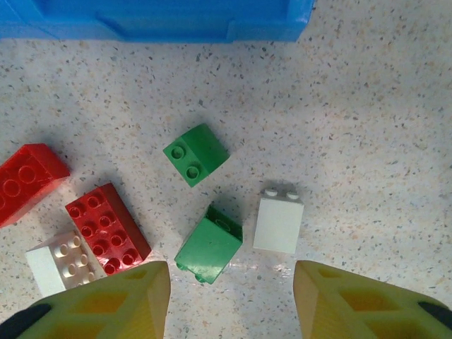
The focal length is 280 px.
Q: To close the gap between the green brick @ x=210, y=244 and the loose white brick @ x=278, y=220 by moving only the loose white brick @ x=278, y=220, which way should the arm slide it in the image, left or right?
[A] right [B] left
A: B
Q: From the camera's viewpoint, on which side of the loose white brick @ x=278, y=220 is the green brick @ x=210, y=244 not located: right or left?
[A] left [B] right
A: B
